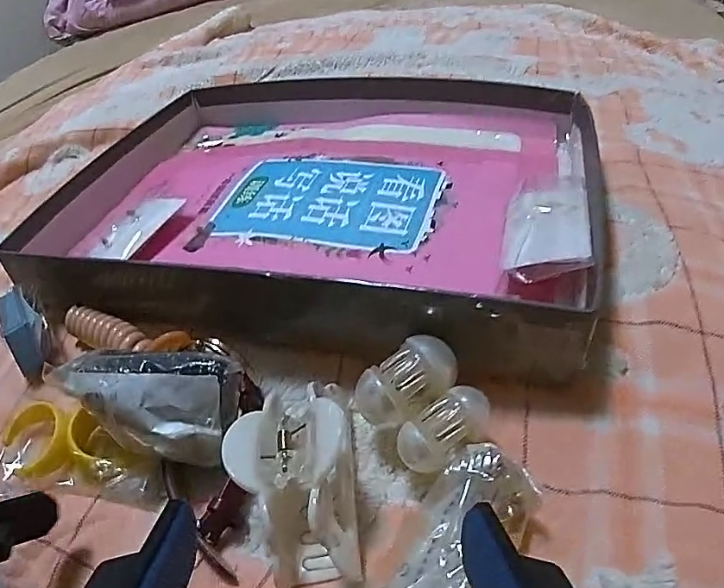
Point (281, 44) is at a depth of 639 mm.
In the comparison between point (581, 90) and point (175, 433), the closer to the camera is point (175, 433).
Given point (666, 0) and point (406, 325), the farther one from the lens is point (666, 0).
